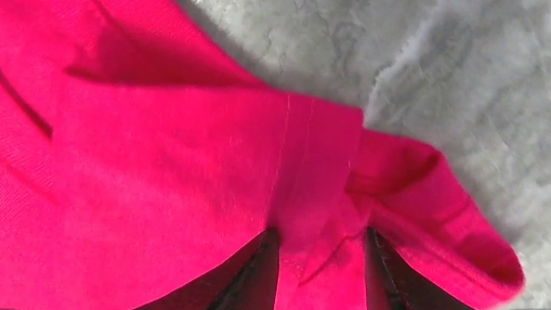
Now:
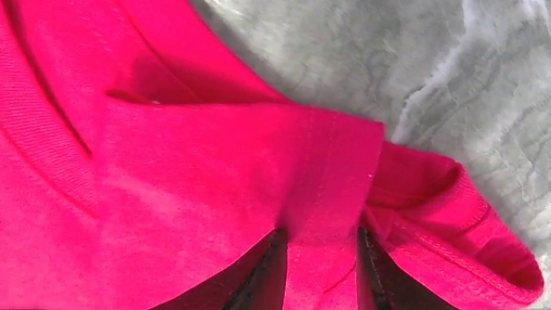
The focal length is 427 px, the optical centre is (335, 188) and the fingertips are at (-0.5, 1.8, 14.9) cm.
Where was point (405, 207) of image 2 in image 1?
[383, 195]
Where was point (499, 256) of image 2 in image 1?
[480, 250]
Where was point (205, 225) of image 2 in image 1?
[175, 214]
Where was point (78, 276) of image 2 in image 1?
[37, 266]
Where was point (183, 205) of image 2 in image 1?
[151, 192]
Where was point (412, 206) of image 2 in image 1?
[390, 194]
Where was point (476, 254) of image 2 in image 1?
[456, 246]
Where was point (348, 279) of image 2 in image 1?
[325, 270]
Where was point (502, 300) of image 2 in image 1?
[482, 294]
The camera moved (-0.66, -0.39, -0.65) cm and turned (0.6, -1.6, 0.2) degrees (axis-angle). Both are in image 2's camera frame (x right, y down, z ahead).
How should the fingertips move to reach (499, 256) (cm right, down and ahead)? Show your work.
In image 1: (480, 250)
Lens distortion: small
With the camera's turn undone = (480, 250) rotated by (-0.6, 1.6, -0.2) degrees = (494, 255)
Disparity in x = 494 - 499 = -5 px, too small to triangulate
Depth ≈ 15.7 cm
Right of the camera = (x - centre x) × depth / focal length = (499 - 335) × 15.7 / 427 = 6.0 cm
Down from the camera = (y - centre y) × depth / focal length = (256 - 188) × 15.7 / 427 = 2.5 cm
From the fingertips = (right, down, depth) - fingertips = (6.0, 2.5, 15.7) - (-0.5, 1.8, 14.9) = (6.5, 0.7, 0.8) cm
Is that point where the fingertips would close? no
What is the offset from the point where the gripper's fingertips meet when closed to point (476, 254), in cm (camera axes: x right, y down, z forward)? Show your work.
In image 1: (456, 246)
Lens distortion: small
With the camera's turn undone = (456, 246) rotated by (-0.6, 1.6, -0.2) degrees = (469, 251)
Disparity in x = 469 - 476 = -7 px, too small to triangulate
Depth ≈ 15.5 cm
Right of the camera = (x - centre x) × depth / focal length = (476 - 335) × 15.5 / 427 = 5.1 cm
Down from the camera = (y - centre y) × depth / focal length = (254 - 188) × 15.5 / 427 = 2.4 cm
From the fingertips = (right, down, depth) - fingertips = (5.1, 2.4, 15.5) - (-0.5, 1.8, 14.9) = (5.6, 0.6, 0.6) cm
Is that point where the fingertips would close? no
